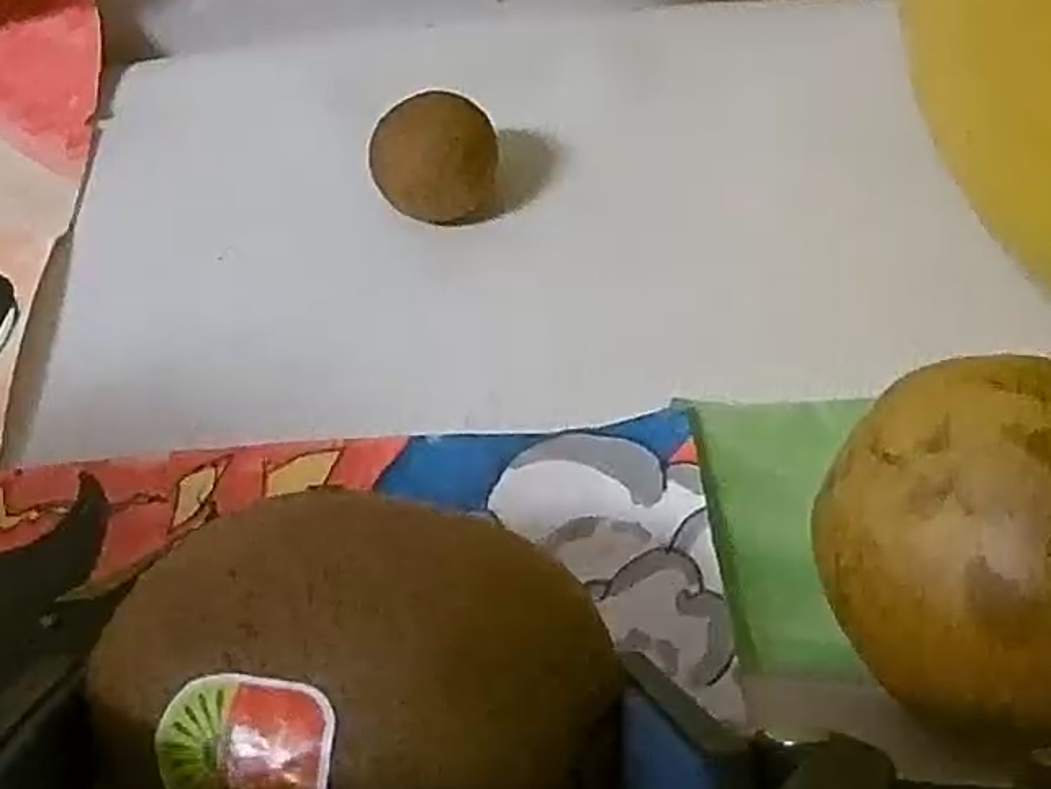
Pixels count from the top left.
<question>Comparing the small nut with the kiwi, which is smaller in real life?</question>
<answer>The small nut.</answer>
<question>Quick one: in the image, is the kiwi right of the pear or left of it?</question>
<answer>Left.</answer>
<question>Toward which side of the frame must the pear be moved to get to the small nut? Say left or right.</question>
<answer>Left.</answer>
<question>Relative to the camera, is the pear closer or farther than the small nut?</question>
<answer>Closer.</answer>
<question>To reach the small nut, which vertical direction in the picture must the kiwi travel?</question>
<answer>Up.</answer>
<question>Suppose the kiwi doesn't move. Would the small nut have to travel farther from the camera or closer to the camera to reach it?</question>
<answer>Closer.</answer>
<question>Looking from the small nut in the image, is the pear up or down?</question>
<answer>Down.</answer>
